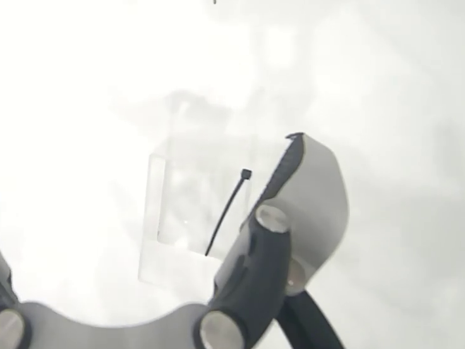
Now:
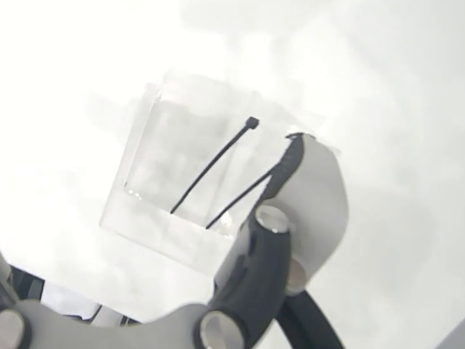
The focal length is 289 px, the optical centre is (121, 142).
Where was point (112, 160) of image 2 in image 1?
[142, 213]
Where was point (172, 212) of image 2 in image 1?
[206, 254]
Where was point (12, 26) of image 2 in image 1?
[39, 116]
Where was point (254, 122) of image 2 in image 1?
[247, 170]
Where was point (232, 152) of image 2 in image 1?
[247, 189]
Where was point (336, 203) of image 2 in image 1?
on the gripper
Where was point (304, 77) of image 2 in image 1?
[293, 114]
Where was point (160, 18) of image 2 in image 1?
[154, 88]
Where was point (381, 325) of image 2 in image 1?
[459, 345]
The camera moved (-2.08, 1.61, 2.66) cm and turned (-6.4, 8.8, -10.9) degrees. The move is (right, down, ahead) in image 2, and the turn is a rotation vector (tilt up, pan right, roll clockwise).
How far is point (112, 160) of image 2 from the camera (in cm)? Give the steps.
Same point in image 1: (142, 213)
Lens distortion: small
With the camera's turn undone = (142, 213) rotated by (6.4, -8.8, 10.9) degrees = (87, 178)
Parallax in x = 87 - 112 = -25 px
Pixels from centre = 87 - 121 = -34 px
Depth = (focal length × move right - pixels from centre × move ahead) / parallax = (289 × (-2.08) - (-34) × 2.66) / (-25) = (-601.12 - (-90.44)) / (-25) = -510.68 / (-25) = 20.4 cm
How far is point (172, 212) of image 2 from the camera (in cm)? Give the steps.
Same point in image 1: (206, 254)
Lens distortion: small
With the camera's turn undone = (206, 254) rotated by (6.4, -8.8, 10.9) degrees = (139, 225)
Parallax in x = 139 - 172 = -33 px
Pixels from centre = 139 - 121 = 18 px
Depth = (focal length × move right - pixels from centre × move ahead) / parallax = (289 × (-2.08) - 18 × 2.66) / (-33) = (-601.12 - 47.88) / (-33) = -649 / (-33) = 19.7 cm
